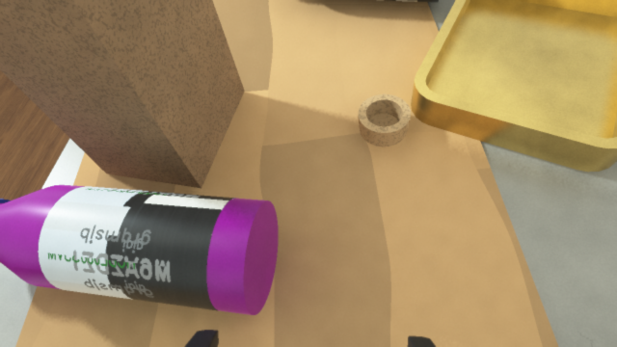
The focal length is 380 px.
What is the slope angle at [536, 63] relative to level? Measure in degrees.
~0°
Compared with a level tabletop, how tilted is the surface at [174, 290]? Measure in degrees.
~63°
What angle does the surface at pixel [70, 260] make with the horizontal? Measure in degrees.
~43°
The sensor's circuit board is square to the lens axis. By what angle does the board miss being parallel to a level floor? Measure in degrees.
~34°
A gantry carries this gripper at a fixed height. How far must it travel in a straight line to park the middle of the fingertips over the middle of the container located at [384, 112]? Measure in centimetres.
~13.5 cm
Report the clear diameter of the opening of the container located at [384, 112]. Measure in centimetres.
~2.1 cm
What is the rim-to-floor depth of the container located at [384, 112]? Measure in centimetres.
~1.1 cm
